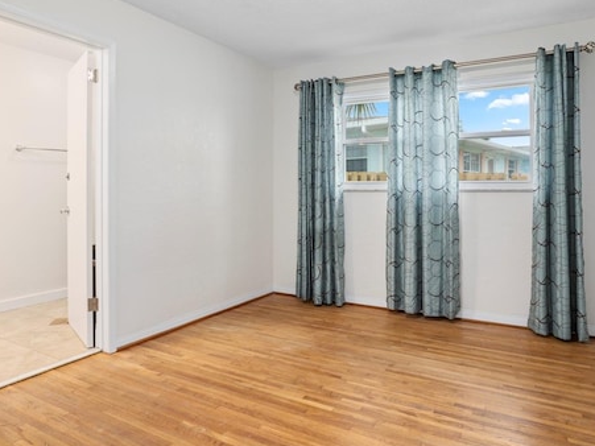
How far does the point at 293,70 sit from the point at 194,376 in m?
3.28

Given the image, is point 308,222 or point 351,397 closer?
point 351,397

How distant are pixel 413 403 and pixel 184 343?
5.76ft

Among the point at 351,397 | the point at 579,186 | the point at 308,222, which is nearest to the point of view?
the point at 351,397

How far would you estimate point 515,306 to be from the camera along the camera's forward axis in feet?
11.6

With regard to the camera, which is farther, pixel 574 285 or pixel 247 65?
pixel 247 65

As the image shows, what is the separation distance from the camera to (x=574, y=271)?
3171mm

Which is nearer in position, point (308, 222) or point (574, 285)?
point (574, 285)

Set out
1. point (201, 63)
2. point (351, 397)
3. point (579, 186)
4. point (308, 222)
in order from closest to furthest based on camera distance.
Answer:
point (351, 397)
point (579, 186)
point (201, 63)
point (308, 222)

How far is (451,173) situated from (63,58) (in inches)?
160

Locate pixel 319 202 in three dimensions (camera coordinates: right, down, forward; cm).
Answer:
(23, -21, 422)

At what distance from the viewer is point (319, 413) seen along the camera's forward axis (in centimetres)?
216

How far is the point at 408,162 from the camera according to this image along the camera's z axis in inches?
149

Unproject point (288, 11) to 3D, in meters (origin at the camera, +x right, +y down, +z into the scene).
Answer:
(-0.07, -1.60, 3.10)

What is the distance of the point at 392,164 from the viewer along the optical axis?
384 centimetres

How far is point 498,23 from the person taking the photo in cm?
323

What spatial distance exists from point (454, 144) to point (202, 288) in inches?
101

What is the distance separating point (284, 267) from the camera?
4737 mm

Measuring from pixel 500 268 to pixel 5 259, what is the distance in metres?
4.58

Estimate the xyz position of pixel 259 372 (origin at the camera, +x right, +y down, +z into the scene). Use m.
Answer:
(-0.24, 0.94, 2.68)

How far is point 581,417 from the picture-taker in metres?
2.08

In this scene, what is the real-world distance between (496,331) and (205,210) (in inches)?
106

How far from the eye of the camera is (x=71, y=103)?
3303 mm
